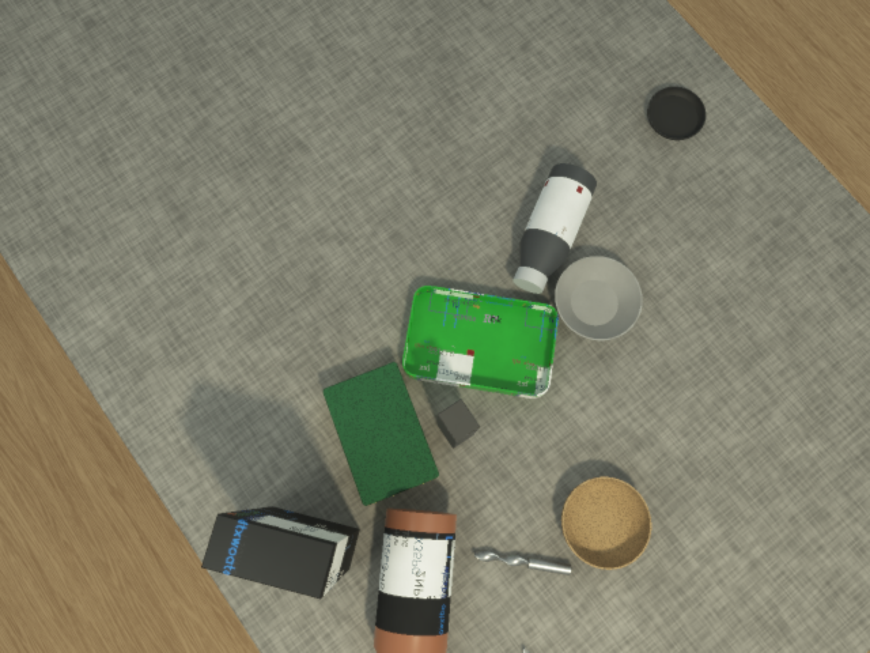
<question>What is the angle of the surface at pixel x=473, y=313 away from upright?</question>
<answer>~90°</answer>
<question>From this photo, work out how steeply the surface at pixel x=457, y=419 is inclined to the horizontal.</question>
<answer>~0°</answer>
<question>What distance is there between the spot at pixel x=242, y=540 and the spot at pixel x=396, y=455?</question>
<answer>~18.1 cm</answer>
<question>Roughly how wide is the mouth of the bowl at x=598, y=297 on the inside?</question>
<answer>~8.0 cm</answer>
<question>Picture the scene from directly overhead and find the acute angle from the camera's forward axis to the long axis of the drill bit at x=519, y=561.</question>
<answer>~82°</answer>
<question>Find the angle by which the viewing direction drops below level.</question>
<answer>~77°</answer>
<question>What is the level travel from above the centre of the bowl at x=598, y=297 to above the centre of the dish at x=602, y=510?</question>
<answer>~20.5 cm</answer>
